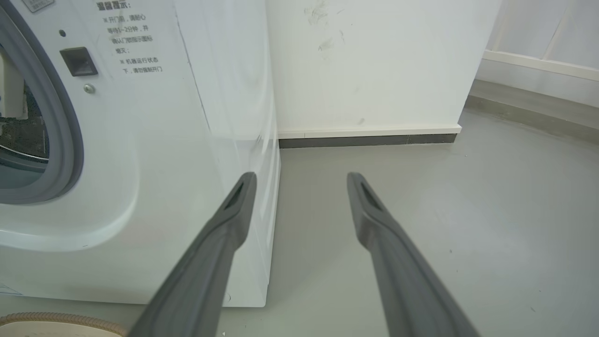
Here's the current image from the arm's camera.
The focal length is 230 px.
Prompt: More than 370 mm between the camera and the white wall @ (374, 61)? (yes/no)
Response: Yes.

Prompt: For this image, determine the depth of the spot at (523, 230). In mm, please.
Response: 572

Prompt: Which object, the spot at (461, 264) or the spot at (440, 138), has more distance to the camera?
Response: spot at (440, 138)

Prompt: Tell me the distance from the viewpoint to the spot at (465, 204). In mm, please.
Response: 653

Prompt: Tell me how far into the scene the spot at (214, 98) sits, measured from the camera. In mm, please.
Response: 208

Prompt: Tell me how far into the scene the spot at (232, 173) sits, measured from the camera. In mm, please.
Response: 258

Prompt: distance from camera to the spot at (308, 52)? In mm, please.
Response: 711

